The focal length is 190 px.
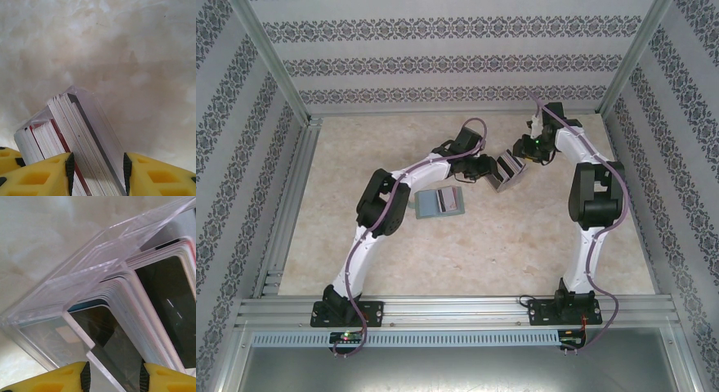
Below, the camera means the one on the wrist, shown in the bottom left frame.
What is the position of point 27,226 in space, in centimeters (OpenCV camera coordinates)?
(-3.9, -3.7, 11.1)

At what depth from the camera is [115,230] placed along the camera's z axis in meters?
0.15

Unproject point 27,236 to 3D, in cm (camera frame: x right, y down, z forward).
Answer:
(-3.9, -3.2, 11.1)

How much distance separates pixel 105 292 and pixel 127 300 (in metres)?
0.01

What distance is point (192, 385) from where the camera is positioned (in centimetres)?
6.5

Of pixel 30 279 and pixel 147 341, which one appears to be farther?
pixel 30 279

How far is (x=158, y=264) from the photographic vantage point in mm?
88

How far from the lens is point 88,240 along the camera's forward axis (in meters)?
0.14

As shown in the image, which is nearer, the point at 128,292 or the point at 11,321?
the point at 128,292

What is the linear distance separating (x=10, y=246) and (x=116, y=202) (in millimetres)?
86

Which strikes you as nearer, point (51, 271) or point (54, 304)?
point (54, 304)

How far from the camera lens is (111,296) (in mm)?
74

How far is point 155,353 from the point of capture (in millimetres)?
91

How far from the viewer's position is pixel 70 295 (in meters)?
0.08

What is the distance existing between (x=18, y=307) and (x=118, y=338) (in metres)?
0.06

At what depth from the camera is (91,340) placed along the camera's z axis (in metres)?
0.09

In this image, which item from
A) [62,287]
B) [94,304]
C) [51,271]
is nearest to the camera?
[94,304]

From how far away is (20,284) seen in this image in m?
0.11

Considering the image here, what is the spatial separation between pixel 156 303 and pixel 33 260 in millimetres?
73

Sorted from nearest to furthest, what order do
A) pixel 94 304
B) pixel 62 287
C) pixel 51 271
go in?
1. pixel 94 304
2. pixel 62 287
3. pixel 51 271

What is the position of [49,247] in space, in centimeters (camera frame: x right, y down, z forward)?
(-2.9, -2.7, 11.8)

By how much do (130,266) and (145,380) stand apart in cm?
5.2

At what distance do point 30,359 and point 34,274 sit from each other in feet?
0.16
